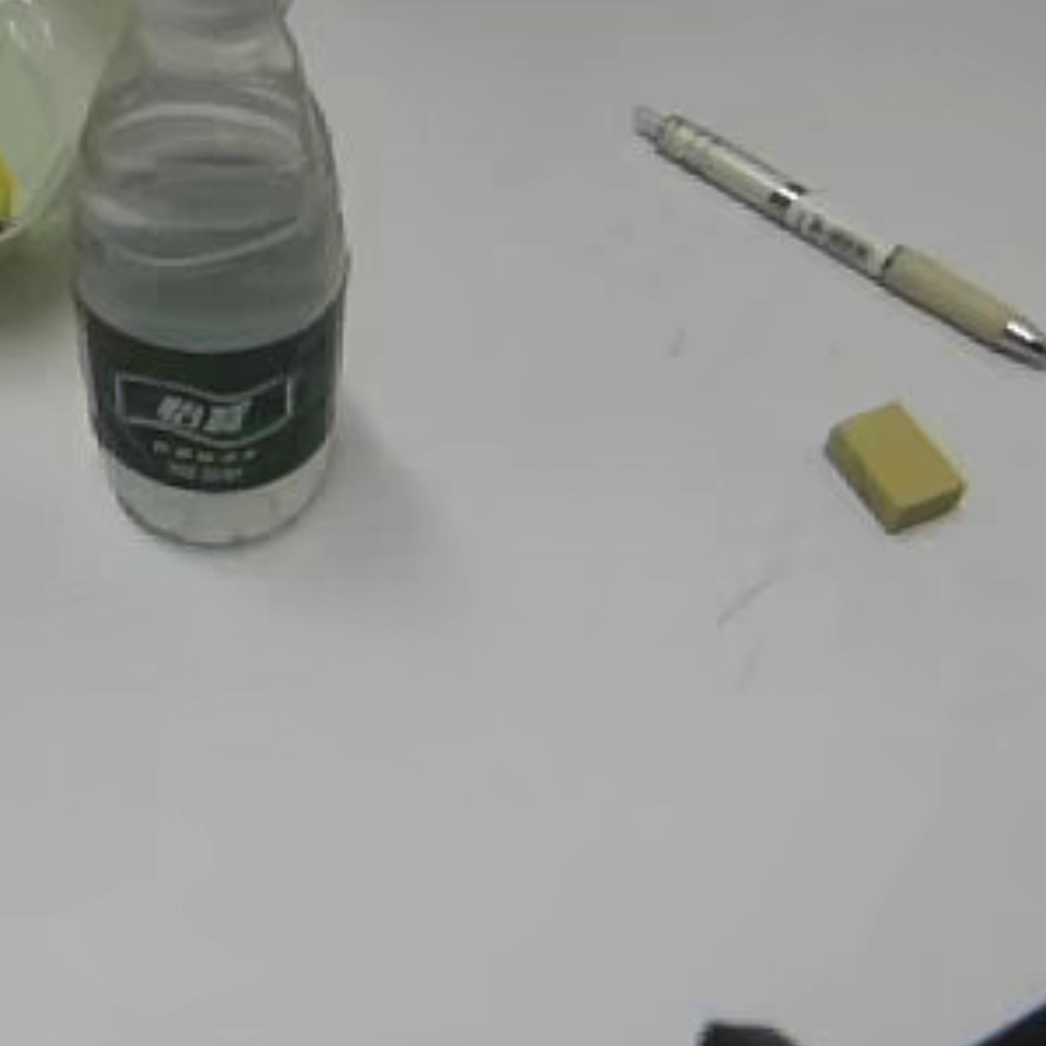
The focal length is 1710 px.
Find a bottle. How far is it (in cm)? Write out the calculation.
Pixel: (211, 239)
Opposite edges: (78, 227), (341, 227)
Apparent size = 341 - 78 = 263 px
Physical size ≈ 5.8 cm
Depth = focal length * physical size / apparent size = 1710 * 5.8 / 263 = 37.7 cm
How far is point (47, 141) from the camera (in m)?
0.535
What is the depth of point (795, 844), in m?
0.410
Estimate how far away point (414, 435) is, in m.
0.475
